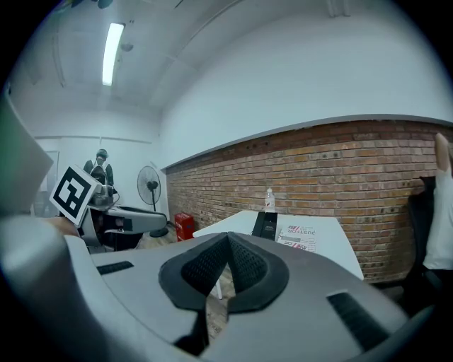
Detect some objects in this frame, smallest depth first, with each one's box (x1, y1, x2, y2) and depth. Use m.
1. black box: [252, 212, 277, 241], 0.540 m
2. clear plastic bottle: [265, 188, 275, 212], 0.732 m
3. black standing fan: [137, 165, 168, 238], 1.923 m

